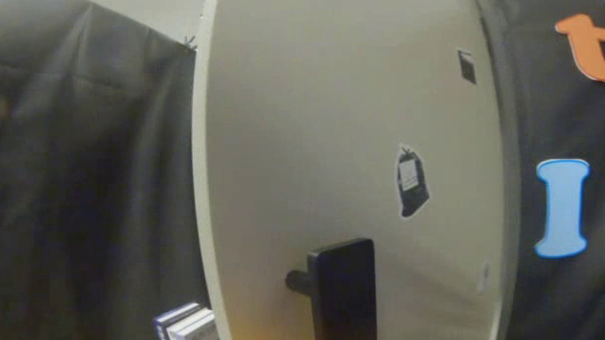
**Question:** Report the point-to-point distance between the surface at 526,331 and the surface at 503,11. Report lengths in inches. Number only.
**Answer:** 42

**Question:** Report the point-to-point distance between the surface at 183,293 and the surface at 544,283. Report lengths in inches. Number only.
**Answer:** 43

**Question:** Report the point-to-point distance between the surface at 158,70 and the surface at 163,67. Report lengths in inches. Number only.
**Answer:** 1

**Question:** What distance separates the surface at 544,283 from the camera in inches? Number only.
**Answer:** 25

